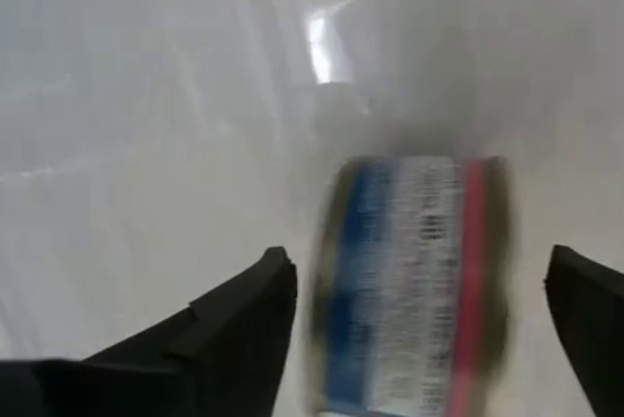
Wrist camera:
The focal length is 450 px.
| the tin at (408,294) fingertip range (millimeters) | 7 |
